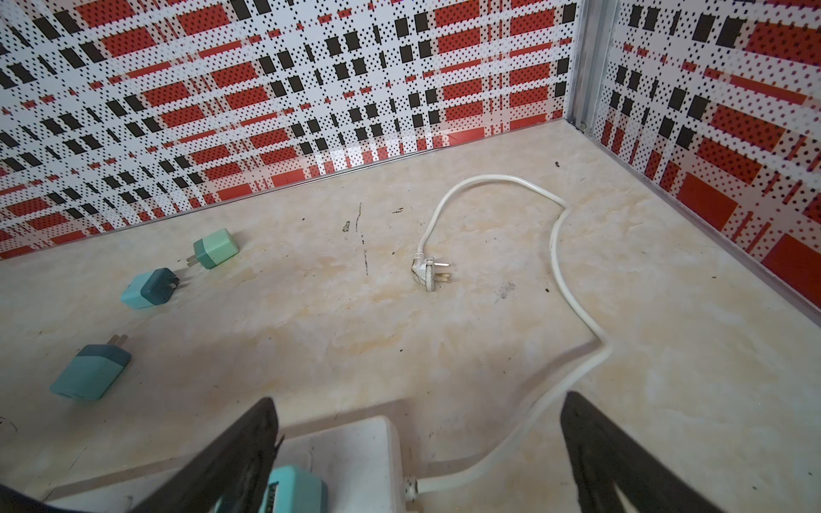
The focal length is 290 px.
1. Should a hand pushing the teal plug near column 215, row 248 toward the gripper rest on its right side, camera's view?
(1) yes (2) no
(2) no
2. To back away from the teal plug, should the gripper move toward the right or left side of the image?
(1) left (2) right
(2) right
